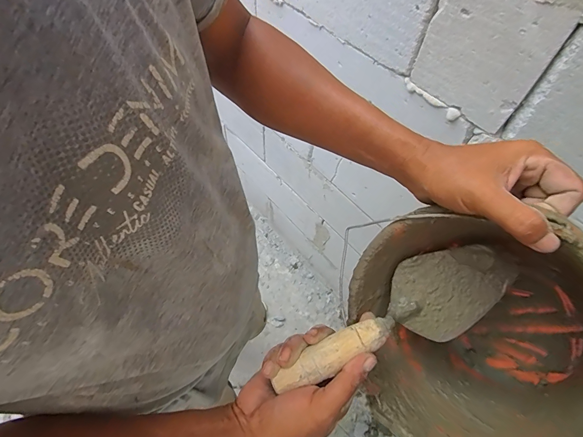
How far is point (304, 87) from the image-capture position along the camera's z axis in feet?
1.160

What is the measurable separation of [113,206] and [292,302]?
1257mm

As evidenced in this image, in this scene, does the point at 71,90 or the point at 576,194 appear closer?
the point at 71,90

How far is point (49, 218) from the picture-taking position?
0.575ft

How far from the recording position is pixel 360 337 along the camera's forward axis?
326 millimetres

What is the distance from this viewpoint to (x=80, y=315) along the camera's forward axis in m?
0.213

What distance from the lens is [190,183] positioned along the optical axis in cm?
26.4

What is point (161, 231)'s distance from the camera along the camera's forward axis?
0.246 metres

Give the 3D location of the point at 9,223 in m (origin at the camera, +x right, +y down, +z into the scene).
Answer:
(-0.130, 0.002, 0.156)

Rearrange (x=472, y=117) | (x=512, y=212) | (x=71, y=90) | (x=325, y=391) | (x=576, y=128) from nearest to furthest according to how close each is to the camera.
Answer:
(x=71, y=90) → (x=512, y=212) → (x=325, y=391) → (x=576, y=128) → (x=472, y=117)

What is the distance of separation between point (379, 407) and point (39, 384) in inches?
11.74

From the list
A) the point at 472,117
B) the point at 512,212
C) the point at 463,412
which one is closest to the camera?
the point at 512,212

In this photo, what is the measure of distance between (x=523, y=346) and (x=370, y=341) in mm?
211

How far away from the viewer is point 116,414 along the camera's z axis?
0.324m

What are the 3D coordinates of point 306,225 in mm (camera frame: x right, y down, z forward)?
(58, 26, 1274)

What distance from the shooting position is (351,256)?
3.606ft

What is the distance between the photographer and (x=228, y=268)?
1.095 feet

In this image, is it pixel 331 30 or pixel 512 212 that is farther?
pixel 331 30

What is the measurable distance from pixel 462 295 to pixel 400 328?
93mm

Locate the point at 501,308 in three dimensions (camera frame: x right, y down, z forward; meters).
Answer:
(0.254, 0.110, 0.410)

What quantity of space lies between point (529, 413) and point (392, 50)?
556 mm

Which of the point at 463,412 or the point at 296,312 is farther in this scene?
the point at 296,312

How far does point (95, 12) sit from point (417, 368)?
17.16 inches
